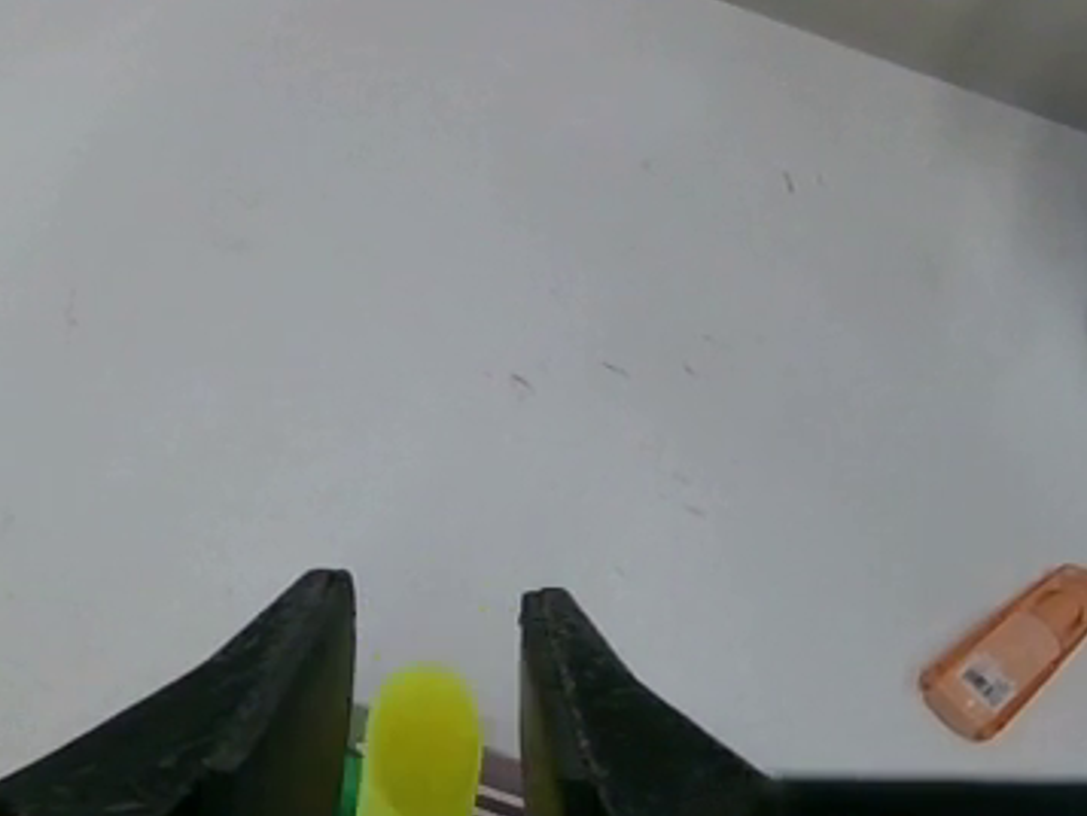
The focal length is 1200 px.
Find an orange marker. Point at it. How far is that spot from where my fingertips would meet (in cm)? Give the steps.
Where the fingertips would meet: at (429, 610), depth ≈ 14.9 cm
Orange marker: at (988, 677), depth ≈ 37.2 cm
Forward = object depth - fingertip depth = 37.2 - 14.9 = 22.3 cm
Right of the fingertips ≈ 16.5 cm
Down from the fingertips ≈ 4.6 cm
Distance = sqrt(forward^2 + right^2 + down^2) = sqrt(22.3^2 + 16.5^2 + 4.6^2) = 28.1 cm
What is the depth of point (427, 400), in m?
0.420
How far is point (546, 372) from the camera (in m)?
0.437
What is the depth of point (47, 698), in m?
0.335
